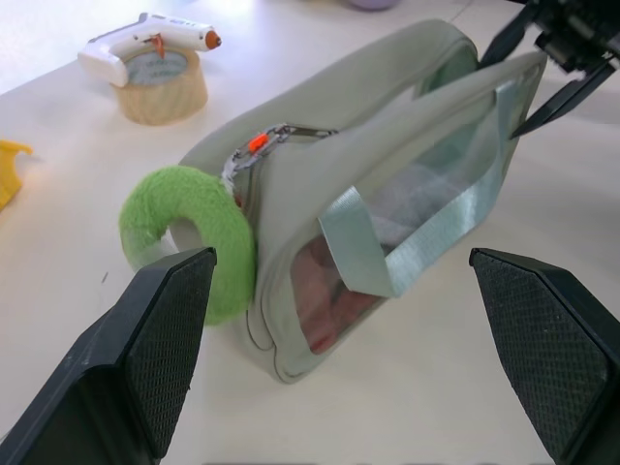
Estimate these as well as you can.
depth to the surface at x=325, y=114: 22.3 cm.
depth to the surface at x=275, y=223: 17.7 cm.
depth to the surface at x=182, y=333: 7.8 cm.
